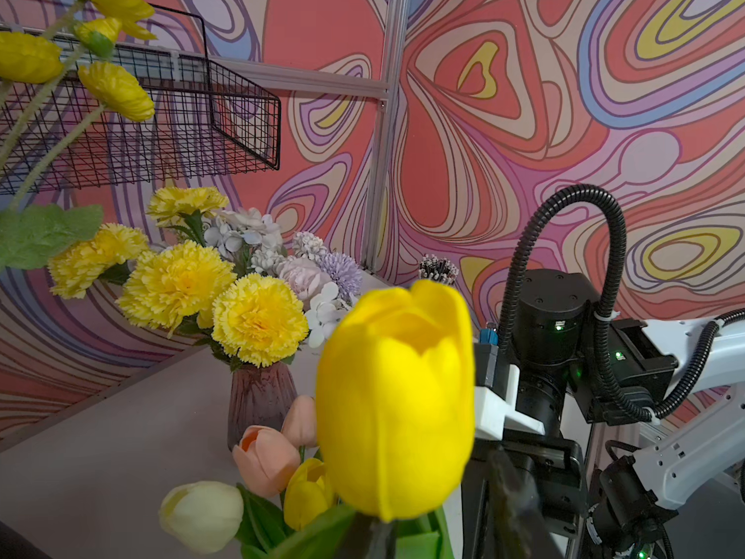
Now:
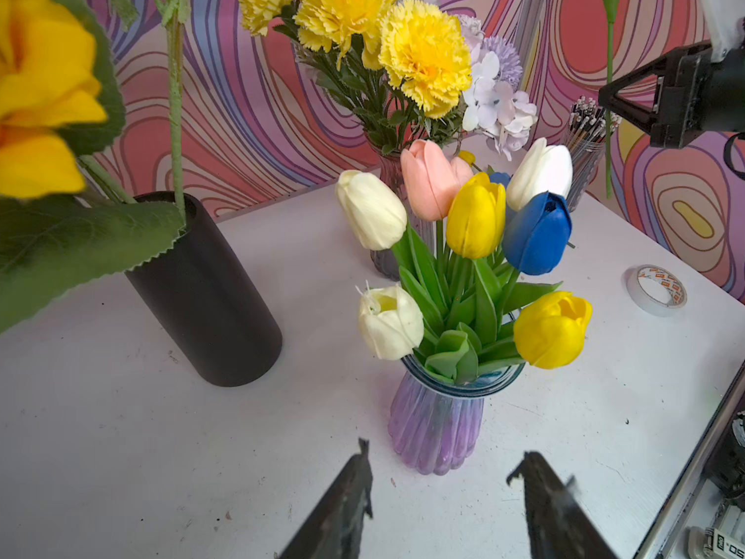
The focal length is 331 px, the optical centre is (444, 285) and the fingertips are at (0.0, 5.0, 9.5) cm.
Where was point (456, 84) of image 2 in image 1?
[292, 338]
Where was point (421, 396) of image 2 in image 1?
out of view
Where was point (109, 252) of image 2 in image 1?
out of view
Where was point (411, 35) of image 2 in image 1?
[244, 311]
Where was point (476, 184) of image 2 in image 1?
[304, 480]
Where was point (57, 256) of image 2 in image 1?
out of view
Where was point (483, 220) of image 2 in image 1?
[314, 508]
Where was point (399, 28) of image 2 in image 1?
[231, 306]
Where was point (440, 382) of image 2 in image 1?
out of view
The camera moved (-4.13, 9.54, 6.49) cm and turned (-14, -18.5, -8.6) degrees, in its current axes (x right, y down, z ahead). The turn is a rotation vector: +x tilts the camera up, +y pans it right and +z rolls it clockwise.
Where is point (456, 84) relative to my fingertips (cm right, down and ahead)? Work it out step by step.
Same point in image 1: (292, 338)
Lens distortion: small, but non-square pixels can throw off triangulation
Estimated depth ≈ 24.3 cm
Right of the camera ≈ 0.9 cm
Down from the camera ≈ -13.9 cm
Offset = (right, down, depth) − fingertips = (0.9, -13.9, 24.3) − (0.0, 5.0, 9.5) = (0.9, -18.9, 14.8) cm
Between the fingers? no
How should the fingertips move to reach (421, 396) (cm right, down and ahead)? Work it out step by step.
Same point in image 1: out of view, so can't triangulate
Estimated depth ≈ 28.2 cm
Right of the camera ≈ -2.0 cm
Down from the camera ≈ 8.8 cm
Offset = (right, down, depth) − fingertips = (-2.0, 8.8, 28.2) − (0.0, 5.0, 9.5) = (-2.0, 3.8, 18.7) cm
Between the fingers? no
